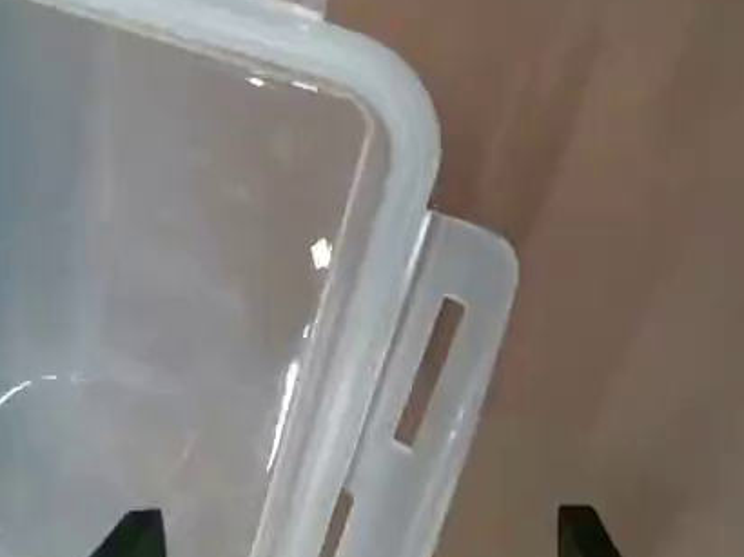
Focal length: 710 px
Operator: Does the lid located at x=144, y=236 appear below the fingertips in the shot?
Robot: No.
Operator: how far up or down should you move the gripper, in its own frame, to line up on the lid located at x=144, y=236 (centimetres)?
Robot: Up: 5.3 centimetres.
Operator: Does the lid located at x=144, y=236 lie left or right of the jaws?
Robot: Left.
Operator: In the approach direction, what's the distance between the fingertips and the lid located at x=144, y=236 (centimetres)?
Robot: Approximately 12.0 centimetres.
